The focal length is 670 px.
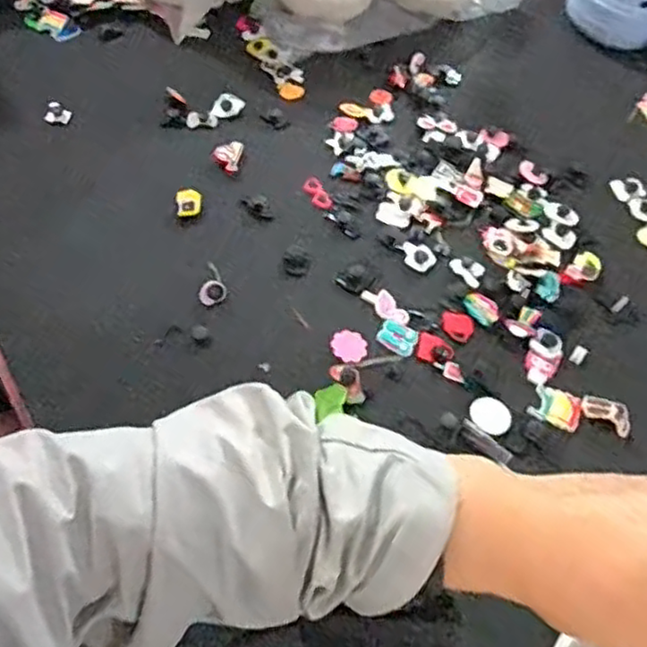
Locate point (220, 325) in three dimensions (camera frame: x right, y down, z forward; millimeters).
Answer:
(-77, -1, 487)

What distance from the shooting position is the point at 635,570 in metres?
0.291

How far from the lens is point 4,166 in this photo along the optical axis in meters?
0.569

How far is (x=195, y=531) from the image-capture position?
26.8 cm

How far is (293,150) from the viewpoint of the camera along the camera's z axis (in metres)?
0.590

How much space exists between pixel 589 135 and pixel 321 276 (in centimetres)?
32.7

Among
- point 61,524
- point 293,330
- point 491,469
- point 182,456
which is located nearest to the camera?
point 61,524

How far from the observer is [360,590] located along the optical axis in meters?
0.288

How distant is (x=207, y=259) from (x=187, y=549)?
279mm

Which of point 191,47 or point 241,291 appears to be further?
point 191,47

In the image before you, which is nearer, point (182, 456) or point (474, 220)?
point (182, 456)

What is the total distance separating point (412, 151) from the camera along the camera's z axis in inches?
23.97

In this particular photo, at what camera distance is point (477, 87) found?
0.678 meters

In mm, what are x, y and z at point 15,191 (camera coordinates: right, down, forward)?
(-281, -121, 569)

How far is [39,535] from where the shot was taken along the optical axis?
0.237m

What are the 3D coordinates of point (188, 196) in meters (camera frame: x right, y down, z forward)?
(-0.112, -0.106, 0.534)

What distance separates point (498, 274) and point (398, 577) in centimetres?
31.1

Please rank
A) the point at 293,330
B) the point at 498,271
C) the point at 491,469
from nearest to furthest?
the point at 491,469
the point at 293,330
the point at 498,271

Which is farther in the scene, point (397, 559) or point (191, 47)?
point (191, 47)

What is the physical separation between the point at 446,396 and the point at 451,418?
1.6 cm

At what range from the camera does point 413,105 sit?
2.141 feet

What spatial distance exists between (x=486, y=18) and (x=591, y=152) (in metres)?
0.221

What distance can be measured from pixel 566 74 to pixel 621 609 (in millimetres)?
582
